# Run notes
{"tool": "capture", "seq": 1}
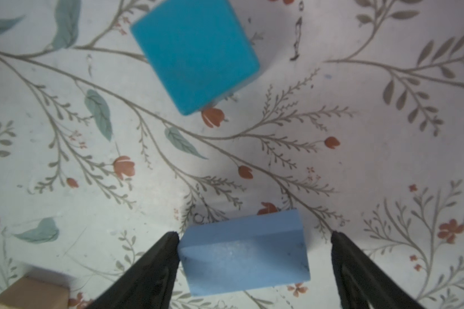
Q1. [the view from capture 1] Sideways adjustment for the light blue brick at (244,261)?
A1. left 0.004 m

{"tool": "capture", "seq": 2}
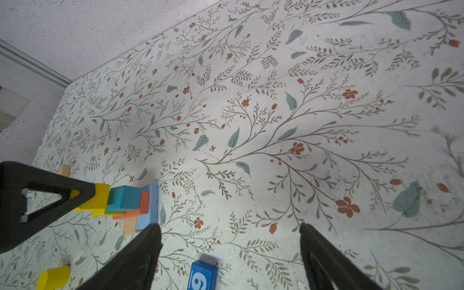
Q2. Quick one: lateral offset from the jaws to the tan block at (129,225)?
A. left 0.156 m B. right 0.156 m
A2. A. left 0.156 m

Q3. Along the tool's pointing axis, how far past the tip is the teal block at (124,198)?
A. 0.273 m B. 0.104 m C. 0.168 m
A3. B. 0.104 m

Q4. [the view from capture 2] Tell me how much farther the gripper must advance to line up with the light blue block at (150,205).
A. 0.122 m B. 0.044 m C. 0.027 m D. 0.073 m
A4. A. 0.122 m

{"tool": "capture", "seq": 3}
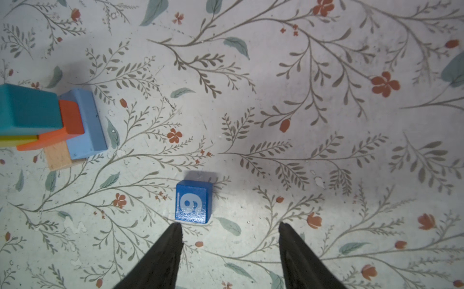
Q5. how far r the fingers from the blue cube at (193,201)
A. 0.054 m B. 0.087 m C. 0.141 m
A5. A. 0.054 m

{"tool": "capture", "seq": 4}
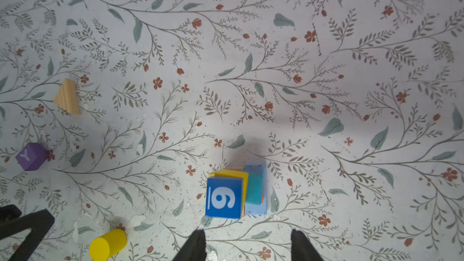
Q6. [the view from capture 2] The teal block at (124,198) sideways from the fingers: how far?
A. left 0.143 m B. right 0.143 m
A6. A. left 0.143 m

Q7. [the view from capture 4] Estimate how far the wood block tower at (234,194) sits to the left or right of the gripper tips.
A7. left 0.009 m

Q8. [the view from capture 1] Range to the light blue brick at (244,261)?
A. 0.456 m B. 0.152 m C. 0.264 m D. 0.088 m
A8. D. 0.088 m

